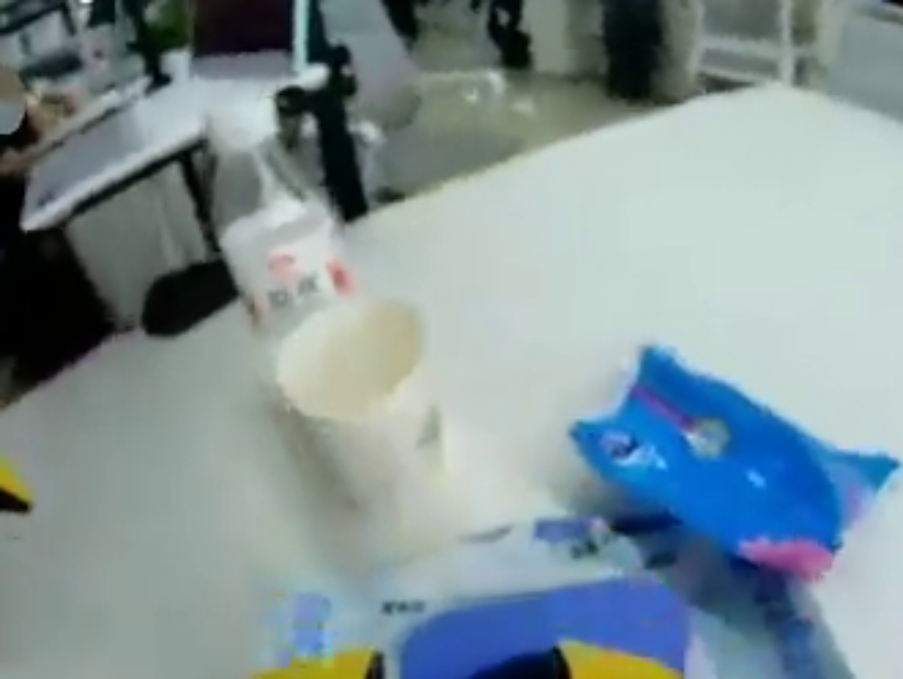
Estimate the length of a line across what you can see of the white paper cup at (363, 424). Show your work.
Physical span: about 8.8 cm
Endpoints: (342, 305), (376, 499)
Span in pixels = sqrt((376 - 342)^2 + (499 - 305)^2) = 197 px
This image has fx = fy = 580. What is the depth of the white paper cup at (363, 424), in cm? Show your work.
Depth = focal length * physical span / span in pixels = 580 * 8.8 / 197 = 25.9 cm
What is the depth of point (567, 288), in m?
0.385
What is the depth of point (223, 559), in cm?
26.1
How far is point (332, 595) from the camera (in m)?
0.224
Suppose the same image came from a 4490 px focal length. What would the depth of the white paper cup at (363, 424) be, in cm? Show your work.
Depth = focal length * physical span / span in pixels = 4490 * 8.8 / 197 = 200.6 cm
